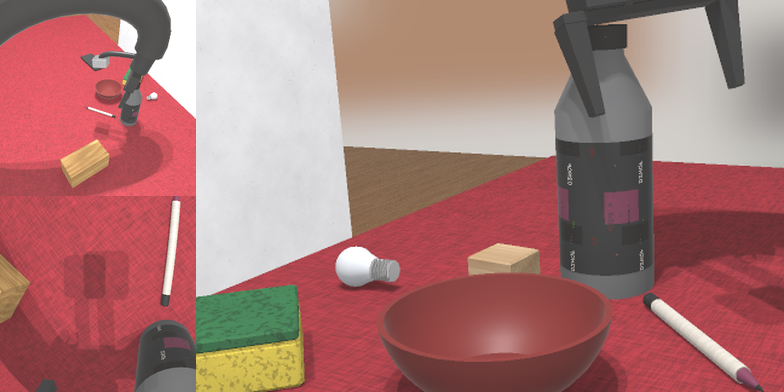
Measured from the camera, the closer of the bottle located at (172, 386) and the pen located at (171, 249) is the bottle.
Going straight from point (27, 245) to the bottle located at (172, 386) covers 201 mm.
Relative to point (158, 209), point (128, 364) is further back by 40 mm.
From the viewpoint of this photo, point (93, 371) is 237 mm away.
